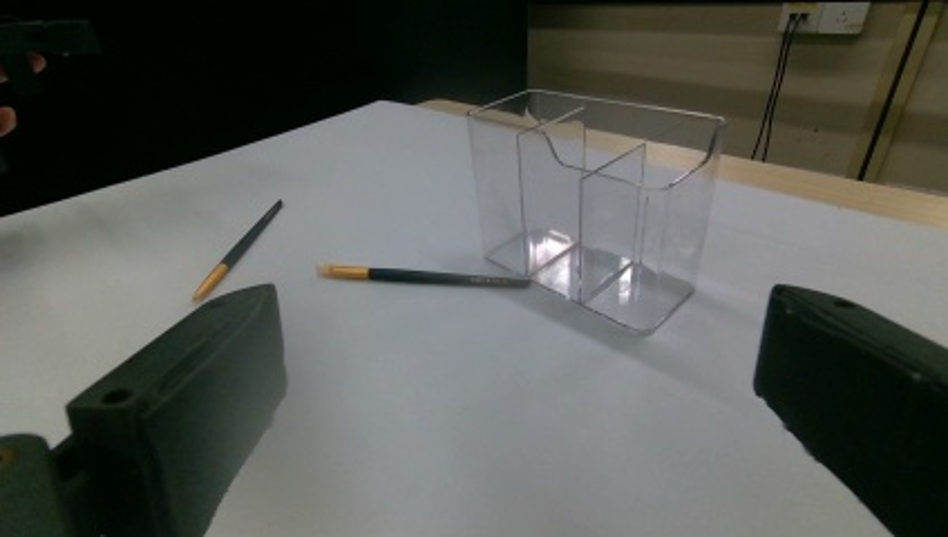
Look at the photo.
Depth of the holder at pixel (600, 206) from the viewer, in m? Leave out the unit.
0.234
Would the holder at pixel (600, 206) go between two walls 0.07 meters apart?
No
